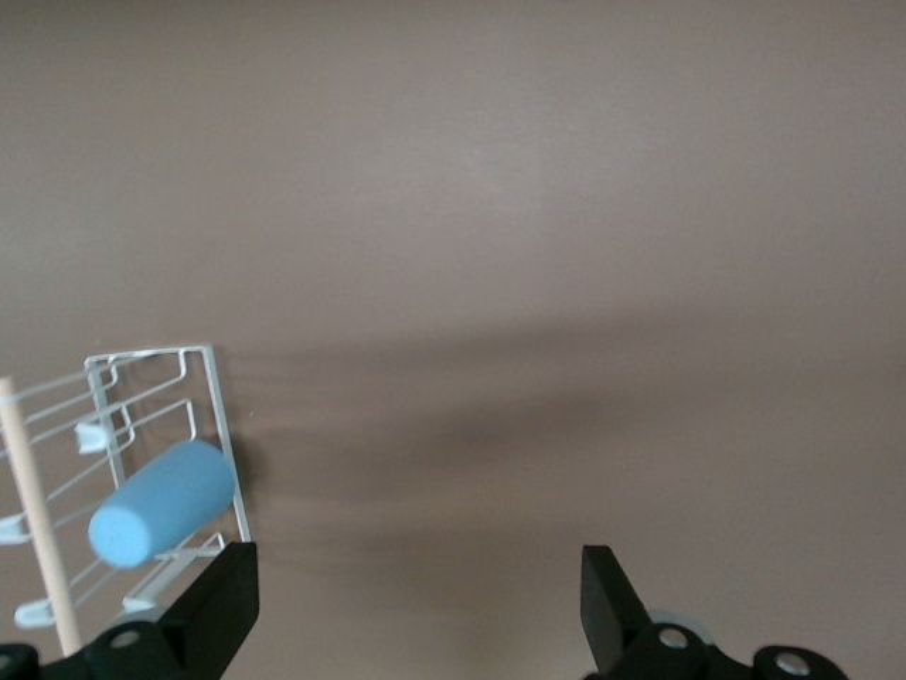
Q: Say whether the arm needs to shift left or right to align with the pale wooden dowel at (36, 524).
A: Left.
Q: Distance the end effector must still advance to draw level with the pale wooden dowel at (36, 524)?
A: 234 mm.
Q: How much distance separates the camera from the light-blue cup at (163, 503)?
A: 469 mm.
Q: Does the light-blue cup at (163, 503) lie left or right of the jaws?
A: Left.
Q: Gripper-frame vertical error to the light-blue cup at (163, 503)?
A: Down 100 mm.
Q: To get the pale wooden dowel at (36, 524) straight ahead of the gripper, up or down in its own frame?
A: Down.
